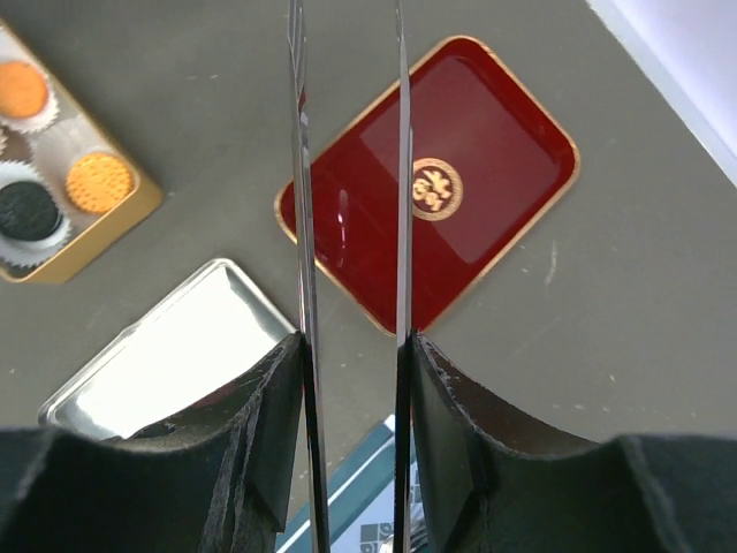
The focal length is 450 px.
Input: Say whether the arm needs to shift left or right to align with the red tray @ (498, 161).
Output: Right.
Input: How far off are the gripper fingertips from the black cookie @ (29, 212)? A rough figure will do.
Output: Approx. 324 mm.
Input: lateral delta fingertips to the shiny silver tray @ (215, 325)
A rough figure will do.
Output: Left by 121 mm.
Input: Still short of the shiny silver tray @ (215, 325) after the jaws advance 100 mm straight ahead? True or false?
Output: True.
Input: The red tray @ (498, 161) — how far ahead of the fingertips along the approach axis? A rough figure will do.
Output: Approx. 263 mm.
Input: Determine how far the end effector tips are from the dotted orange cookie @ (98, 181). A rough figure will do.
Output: Approx. 305 mm.
